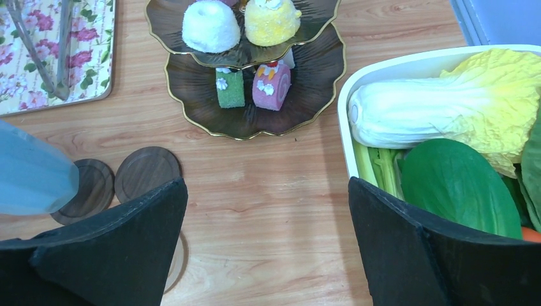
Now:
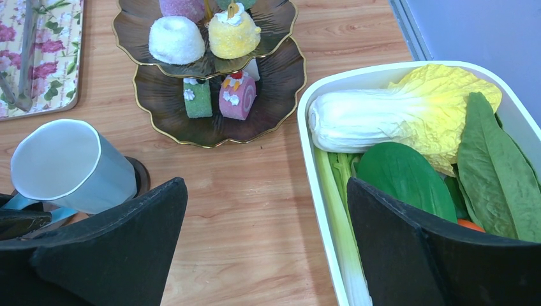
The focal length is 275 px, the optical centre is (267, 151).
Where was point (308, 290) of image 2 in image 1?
[343, 292]
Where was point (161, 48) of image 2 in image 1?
[195, 36]
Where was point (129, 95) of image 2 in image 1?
[161, 84]
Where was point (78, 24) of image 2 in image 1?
[111, 11]
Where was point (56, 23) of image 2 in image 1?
[90, 11]
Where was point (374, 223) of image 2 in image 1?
on the gripper
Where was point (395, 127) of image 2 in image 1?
[449, 121]
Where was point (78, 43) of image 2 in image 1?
[111, 31]
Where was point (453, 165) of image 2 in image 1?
[515, 165]
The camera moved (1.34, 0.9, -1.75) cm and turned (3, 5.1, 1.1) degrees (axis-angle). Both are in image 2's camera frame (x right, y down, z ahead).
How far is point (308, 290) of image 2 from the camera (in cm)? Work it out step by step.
In image 1: (343, 292)
Lens distortion: small
With the camera's turn undone = (343, 292) rotated by (-3, -5.1, -1.1) degrees = (322, 306)
Shift in y = 306 - 290 = 16 px
Pixels from centre = 306 - 151 = 155 px
Depth = (focal length * move down - pixels from centre * move ahead) / shift = (275 * 0.9 - 155 * (-1.75)) / 16 = (247.5 - (-271.25)) / 16 = 518.75 / 16 = 32.4 cm
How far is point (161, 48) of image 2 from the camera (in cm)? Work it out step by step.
In image 1: (195, 36)
Lens distortion: small
With the camera's turn undone = (195, 36) rotated by (-3, -5.1, -1.1) degrees = (168, 51)
Shift in x = 168 - 161 = 7 px, too small to triangulate
Estimated depth ≈ 27.2 cm
